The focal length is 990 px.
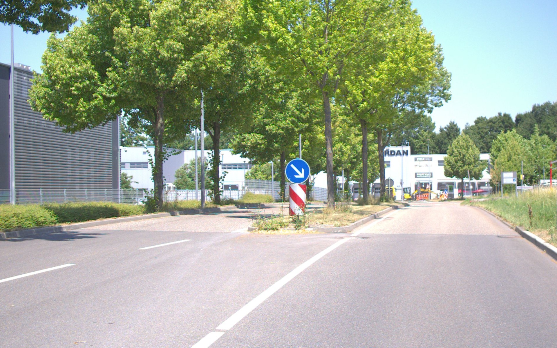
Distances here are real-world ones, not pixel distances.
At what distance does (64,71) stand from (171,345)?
25591 mm

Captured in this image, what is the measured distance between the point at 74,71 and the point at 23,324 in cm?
2399

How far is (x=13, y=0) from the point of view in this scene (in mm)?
19905

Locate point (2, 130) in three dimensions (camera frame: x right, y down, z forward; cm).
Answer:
(-1318, -188, 4777)

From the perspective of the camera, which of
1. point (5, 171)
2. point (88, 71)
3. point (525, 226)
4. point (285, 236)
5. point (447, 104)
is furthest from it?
point (447, 104)

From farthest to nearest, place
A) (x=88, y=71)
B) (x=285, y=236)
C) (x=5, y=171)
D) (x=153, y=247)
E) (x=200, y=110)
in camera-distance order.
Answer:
1. (x=5, y=171)
2. (x=200, y=110)
3. (x=88, y=71)
4. (x=285, y=236)
5. (x=153, y=247)

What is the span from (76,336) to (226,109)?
3351 centimetres

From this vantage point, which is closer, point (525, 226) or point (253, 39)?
point (525, 226)

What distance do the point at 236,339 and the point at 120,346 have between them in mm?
1023

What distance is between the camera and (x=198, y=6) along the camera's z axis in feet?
104

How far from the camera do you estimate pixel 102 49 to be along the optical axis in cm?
3257

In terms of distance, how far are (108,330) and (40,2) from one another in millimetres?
12705

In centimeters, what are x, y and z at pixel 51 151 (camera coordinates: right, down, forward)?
(-1211, -101, 5347)

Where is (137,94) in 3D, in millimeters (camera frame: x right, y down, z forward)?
(-4517, -2446, 32201)

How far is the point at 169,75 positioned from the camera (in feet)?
101

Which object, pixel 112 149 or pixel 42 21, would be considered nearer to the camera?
pixel 42 21

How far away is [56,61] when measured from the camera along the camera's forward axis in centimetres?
3263

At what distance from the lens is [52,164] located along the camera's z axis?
53504 mm

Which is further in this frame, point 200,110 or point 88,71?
point 200,110

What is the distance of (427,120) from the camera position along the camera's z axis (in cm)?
5617

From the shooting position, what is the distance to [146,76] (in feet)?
103

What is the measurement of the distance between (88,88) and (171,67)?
3175 millimetres

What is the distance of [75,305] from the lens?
9956 millimetres
